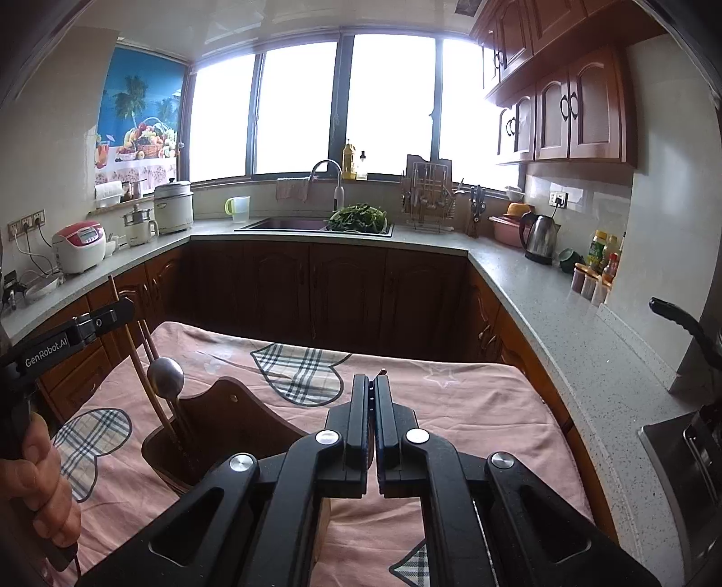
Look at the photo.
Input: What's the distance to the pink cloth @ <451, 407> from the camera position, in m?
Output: It's roughly 0.404 metres from the lens.
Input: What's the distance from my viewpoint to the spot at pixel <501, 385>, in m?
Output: It's about 0.438 metres away.
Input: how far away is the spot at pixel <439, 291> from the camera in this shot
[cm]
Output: It's roughly 123.7 centimetres from the lens.
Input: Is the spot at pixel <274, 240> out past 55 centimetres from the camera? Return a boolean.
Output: true
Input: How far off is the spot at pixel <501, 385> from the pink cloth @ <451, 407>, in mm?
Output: Roughly 111 millimetres.
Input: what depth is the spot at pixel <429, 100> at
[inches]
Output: That's 57.7 inches.
